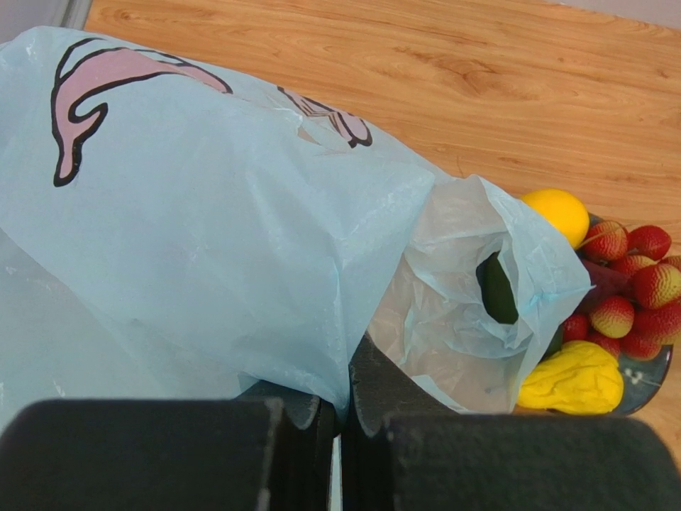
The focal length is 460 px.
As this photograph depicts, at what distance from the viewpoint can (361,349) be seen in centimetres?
10.8

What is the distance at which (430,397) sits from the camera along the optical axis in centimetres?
8.0

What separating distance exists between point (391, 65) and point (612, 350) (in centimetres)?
37.8

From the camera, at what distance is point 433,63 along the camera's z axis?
0.545 meters

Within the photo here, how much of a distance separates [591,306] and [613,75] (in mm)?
365

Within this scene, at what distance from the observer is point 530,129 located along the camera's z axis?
0.536 m

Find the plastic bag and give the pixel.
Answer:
(179, 213)

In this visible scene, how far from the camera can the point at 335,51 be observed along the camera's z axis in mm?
526

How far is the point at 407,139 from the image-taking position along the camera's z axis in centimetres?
50.1

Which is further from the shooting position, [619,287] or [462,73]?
[462,73]

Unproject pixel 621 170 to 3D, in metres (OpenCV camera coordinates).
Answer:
(0.331, -0.100, 0.540)

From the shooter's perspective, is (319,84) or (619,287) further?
(319,84)

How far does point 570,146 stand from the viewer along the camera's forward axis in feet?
1.767

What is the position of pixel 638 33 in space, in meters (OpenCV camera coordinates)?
(0.409, -0.305, 0.628)

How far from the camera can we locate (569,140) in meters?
0.541

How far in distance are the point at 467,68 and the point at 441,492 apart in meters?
0.591

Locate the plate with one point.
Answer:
(649, 374)

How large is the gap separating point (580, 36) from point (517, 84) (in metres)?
0.140

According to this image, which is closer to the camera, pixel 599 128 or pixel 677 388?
pixel 677 388
